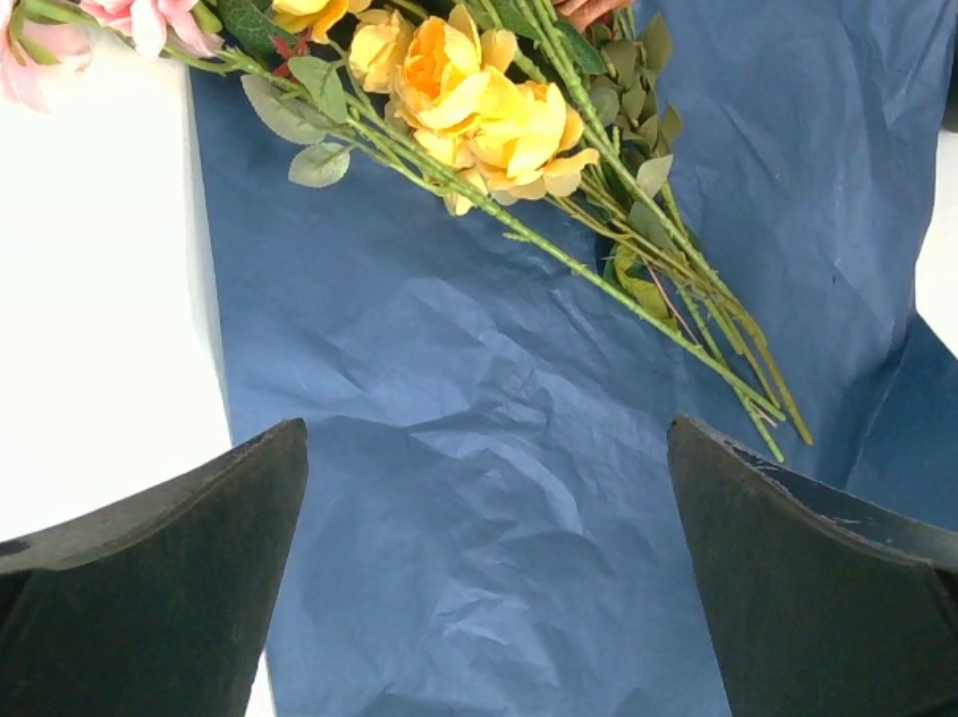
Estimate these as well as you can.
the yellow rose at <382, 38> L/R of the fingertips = left
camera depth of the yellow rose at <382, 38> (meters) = 0.266
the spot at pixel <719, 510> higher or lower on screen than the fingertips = lower
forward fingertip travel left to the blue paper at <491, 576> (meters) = 0.037
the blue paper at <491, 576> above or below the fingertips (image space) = below
